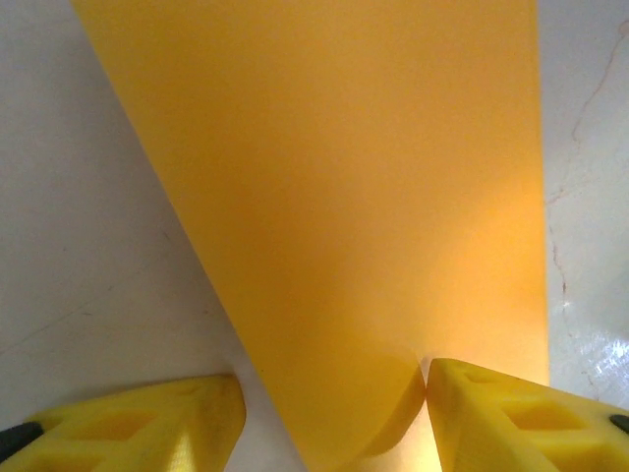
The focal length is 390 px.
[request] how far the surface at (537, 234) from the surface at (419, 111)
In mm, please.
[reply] About 58 mm
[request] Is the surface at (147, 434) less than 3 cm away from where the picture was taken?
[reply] No
